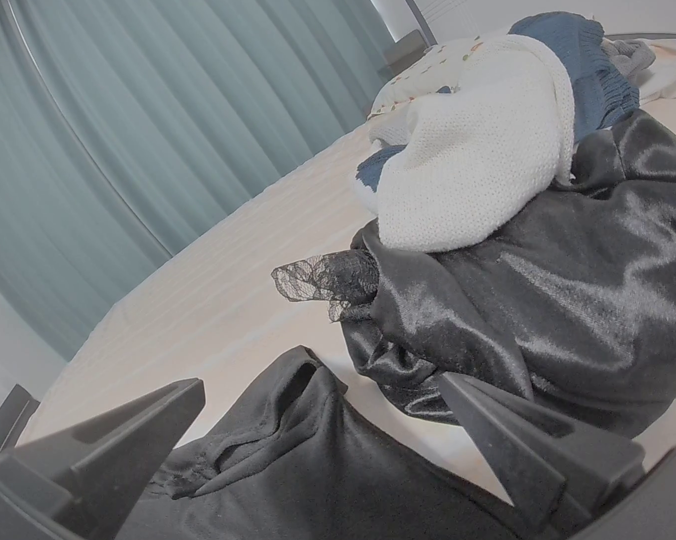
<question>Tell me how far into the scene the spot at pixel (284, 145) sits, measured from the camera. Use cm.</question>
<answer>Somewhere near 121.0 centimeters.</answer>
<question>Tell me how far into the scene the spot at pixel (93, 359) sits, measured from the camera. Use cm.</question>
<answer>Somewhere near 51.6 centimeters.</answer>
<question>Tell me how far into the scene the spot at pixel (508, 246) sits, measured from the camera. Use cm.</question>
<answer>Somewhere near 10.3 centimeters.</answer>
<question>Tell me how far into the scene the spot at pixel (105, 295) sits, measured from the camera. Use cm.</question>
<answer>Somewhere near 132.3 centimeters.</answer>
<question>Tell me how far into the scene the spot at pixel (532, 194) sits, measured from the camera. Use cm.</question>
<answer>Somewhere near 10.4 centimeters.</answer>
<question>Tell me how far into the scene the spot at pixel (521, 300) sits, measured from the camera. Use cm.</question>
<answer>Somewhere near 8.9 centimeters.</answer>
